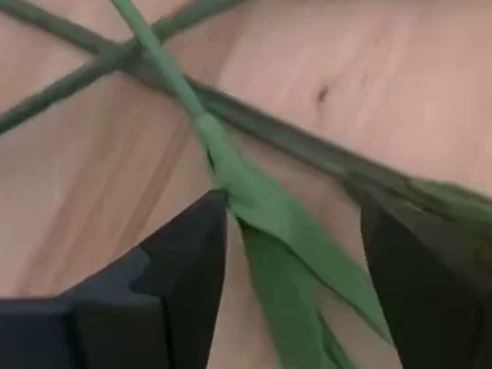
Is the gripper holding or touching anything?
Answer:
It seems to be around a green stem-like strand, but contact isn't clear.
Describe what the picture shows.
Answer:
A close-up of several thin green stem-like strands crossing on a light wooden surface, with dark gripper fingers at the lower edge.
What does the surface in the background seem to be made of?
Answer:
Light-coloured wood
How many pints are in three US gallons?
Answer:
There are 24 US pints in three US gallons.
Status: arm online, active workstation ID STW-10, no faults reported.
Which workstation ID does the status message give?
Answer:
STW-10
In the picture from the camera on the wrist, what's the up/down difference between the green stem at (269, 216) and the gripper's direction line?
Answer:
down 0.1 inches
